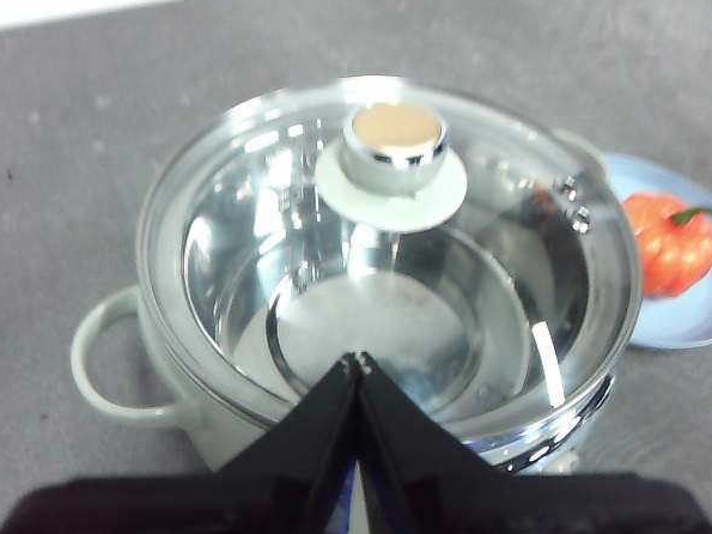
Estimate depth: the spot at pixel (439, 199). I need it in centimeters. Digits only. 24.2
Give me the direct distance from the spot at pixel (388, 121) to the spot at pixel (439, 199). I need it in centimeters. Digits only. 4.1
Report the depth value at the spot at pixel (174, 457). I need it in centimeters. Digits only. 33.4
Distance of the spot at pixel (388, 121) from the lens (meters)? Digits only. 0.234
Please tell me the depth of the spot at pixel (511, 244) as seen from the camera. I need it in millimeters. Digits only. 326
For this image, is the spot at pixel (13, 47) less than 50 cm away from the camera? no
